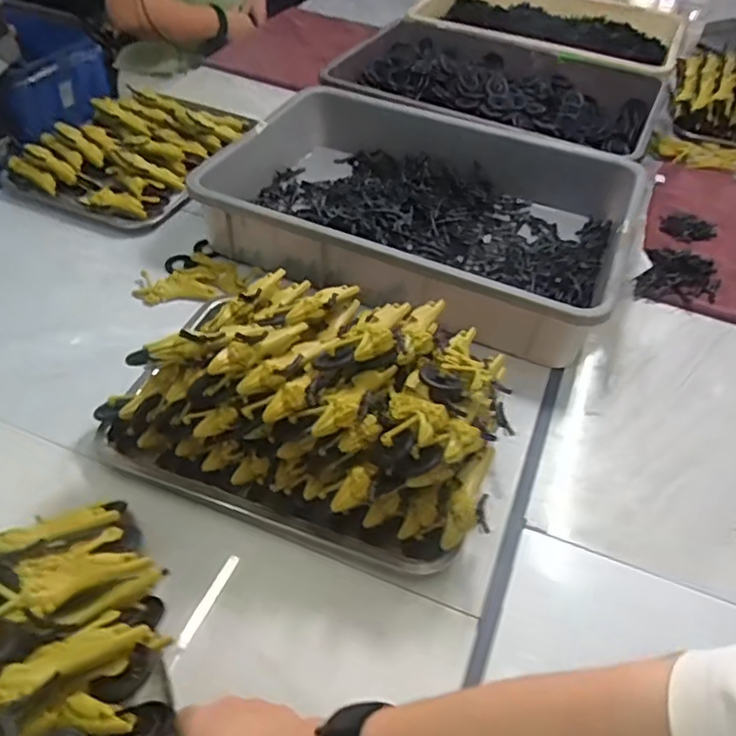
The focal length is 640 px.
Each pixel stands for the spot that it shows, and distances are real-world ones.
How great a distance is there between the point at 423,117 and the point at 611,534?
62.6cm

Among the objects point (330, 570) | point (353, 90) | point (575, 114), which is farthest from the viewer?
point (575, 114)

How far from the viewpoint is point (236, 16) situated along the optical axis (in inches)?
52.93

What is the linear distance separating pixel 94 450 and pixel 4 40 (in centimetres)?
187.9

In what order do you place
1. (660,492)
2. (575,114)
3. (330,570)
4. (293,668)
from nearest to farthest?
1. (293,668)
2. (330,570)
3. (660,492)
4. (575,114)

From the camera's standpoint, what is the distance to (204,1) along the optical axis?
51.09 inches

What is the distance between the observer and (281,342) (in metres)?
0.556

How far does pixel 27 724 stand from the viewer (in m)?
0.373

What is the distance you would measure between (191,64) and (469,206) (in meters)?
0.800

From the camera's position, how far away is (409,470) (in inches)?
19.53

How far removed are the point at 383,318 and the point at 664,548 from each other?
1.068ft

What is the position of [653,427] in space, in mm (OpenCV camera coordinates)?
(301, 63, 671)

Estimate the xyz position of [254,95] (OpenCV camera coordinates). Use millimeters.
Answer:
(-212, -511, 1190)

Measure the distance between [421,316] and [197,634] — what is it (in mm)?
330

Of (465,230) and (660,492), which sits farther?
(465,230)

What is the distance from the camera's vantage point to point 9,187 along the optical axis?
869 millimetres

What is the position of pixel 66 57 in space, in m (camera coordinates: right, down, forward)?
(-0.996, -1.024, 2.097)

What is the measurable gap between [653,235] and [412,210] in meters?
0.353

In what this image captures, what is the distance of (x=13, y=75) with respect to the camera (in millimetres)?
2059

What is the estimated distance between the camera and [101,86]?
2.202 metres

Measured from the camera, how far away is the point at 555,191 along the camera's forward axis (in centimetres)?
90.8

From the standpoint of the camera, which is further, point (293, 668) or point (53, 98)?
point (53, 98)

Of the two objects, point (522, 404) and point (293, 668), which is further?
point (522, 404)
